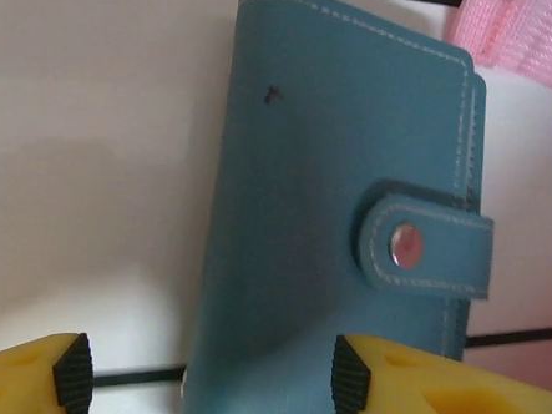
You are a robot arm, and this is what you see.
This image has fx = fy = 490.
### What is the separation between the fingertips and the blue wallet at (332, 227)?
0.039 m

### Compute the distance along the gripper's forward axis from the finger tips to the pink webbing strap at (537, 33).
0.078 m

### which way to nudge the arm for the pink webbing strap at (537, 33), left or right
Right

